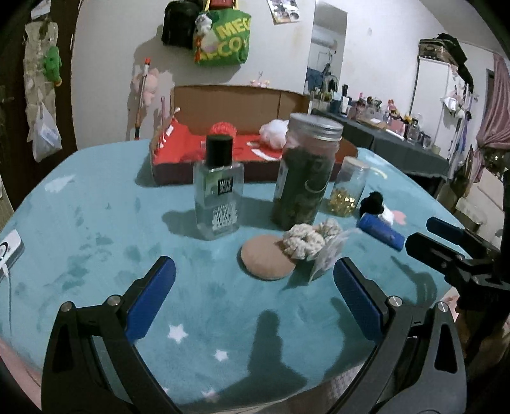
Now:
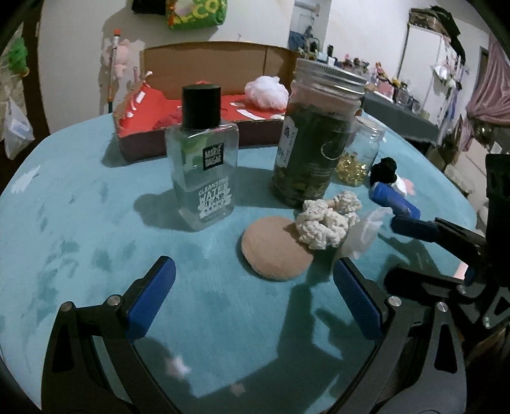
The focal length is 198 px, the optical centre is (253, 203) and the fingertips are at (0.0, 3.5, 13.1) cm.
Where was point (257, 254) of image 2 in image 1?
[252, 260]
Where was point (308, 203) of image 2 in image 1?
[296, 225]
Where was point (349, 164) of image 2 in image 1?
[339, 198]
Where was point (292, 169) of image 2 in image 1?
[285, 200]
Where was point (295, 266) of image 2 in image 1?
[279, 270]
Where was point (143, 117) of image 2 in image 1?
[172, 150]
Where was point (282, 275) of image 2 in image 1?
[269, 276]
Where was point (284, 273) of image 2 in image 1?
[270, 275]
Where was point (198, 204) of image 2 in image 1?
[212, 219]
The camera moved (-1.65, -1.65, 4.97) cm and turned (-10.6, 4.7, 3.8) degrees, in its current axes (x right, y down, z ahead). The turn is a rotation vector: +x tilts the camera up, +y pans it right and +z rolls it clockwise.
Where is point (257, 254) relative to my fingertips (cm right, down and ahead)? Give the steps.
In image 1: (252, 260)
Lens distortion: small
With the camera's turn undone = (252, 260) rotated by (10.6, -4.7, -3.8) degrees = (238, 223)
Parallax in y = 223 - 254 = -31 px
Pixels from centre = 223 - 203 = 20 px
Depth = (focal length * move down - pixels from centre * move ahead) / parallax = (198 * (-1.65) - 20 * 4.97) / (-31) = (-326.7 - 99.4) / (-31) = -426.1 / (-31) = 13.7 cm
Right of the camera = (x - centre x) * depth / focal length = (257 - 253) * 13.7 / 198 = 0.3 cm
Down from the camera = (y - centre y) * depth / focal length = (254 - 203) * 13.7 / 198 = 3.5 cm
From the fingertips = (right, down, depth) - fingertips = (0.3, 3.5, 13.7) - (0.0, 3.5, 13.1) = (0.3, 0.0, 0.6) cm
Between the fingers? maybe
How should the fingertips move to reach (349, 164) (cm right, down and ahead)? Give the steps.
In image 1: (339, 198)
Lens distortion: too large to triangulate
Depth by eye ~ 21.0 cm
Right of the camera ~ 11.3 cm
Down from the camera ~ -4.6 cm
From the fingertips = (right, down, depth) - fingertips = (11.3, -4.6, 21.0) - (0.0, 3.5, 13.1) = (11.3, -8.1, 7.9) cm
Between the fingers? no
